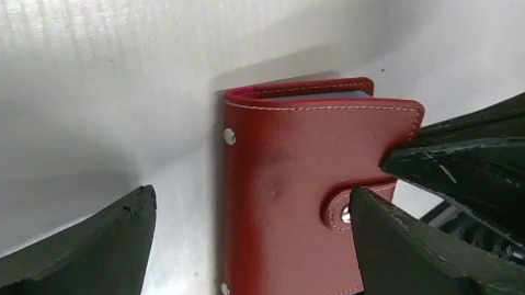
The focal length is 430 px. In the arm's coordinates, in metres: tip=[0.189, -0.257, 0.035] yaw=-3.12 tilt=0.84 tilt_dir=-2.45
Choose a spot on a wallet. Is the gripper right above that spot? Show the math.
Wallet: at (305, 142)
Where the gripper would land: (205, 169)
Gap right in the picture ≈ 0.029 m
Gap up in the picture ≈ 0.011 m
Picture right, in the arm's axes = (cos(yaw), sin(yaw)) = (cos(-3.12), sin(-3.12)) = (-1.000, -0.022)
Picture up, in the arm's axes = (-sin(yaw), cos(yaw)) = (0.022, -1.000)
Move = gap right × picture right + gap up × picture up = 0.029 × (-1.000, -0.022) + 0.011 × (0.022, -1.000) = (-0.029, -0.012) m
Goal = tip + move = (0.189, -0.257) + (-0.029, -0.012) = (0.160, -0.269) m
Distance to move = √((-0.029)² + (-0.012)²) = 0.031 m
Lined up (within 0.02 m)? 0.031 ≥ 0.02, so no
